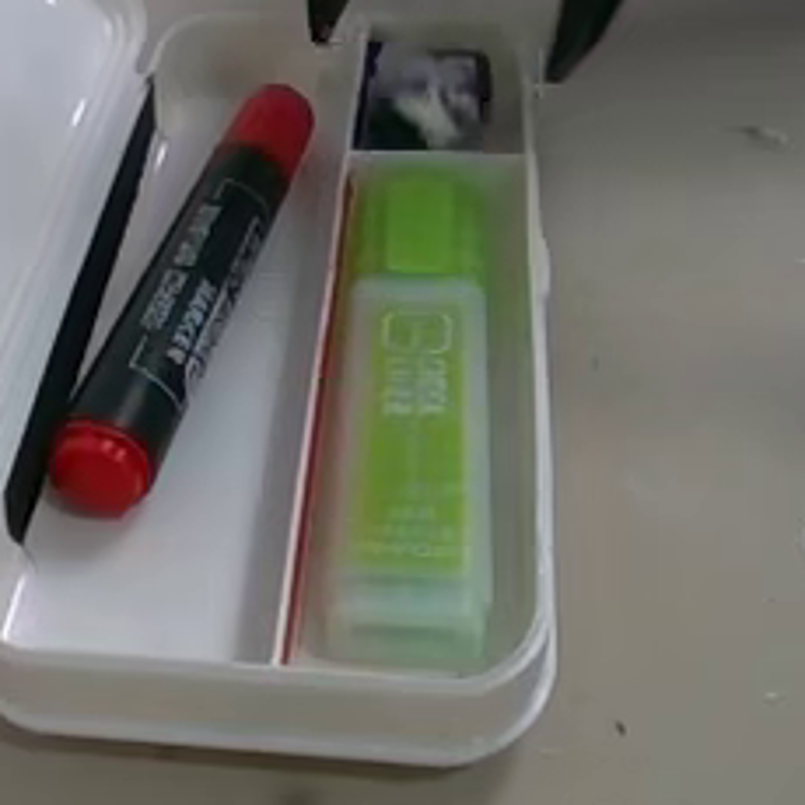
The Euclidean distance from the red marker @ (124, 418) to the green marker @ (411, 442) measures 4.6cm.
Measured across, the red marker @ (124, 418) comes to 1.6cm.
